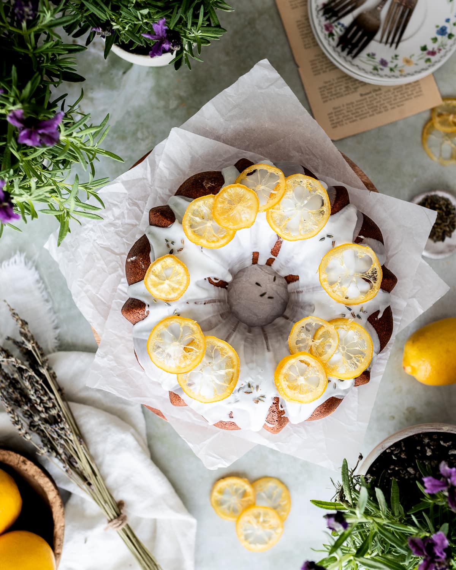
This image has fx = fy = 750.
Ignore everything else; how wide is the parchment paper at (159,178)?
=> Approx. 33.5 cm.
Please, the length of the candied lemon slice at (212,372)?
=> Approx. 5.4 cm.
How much distance lies between the parchment paper at (159,178) and the white ceramic pot at (143,58), point to point?
=> Approx. 11.6 cm.
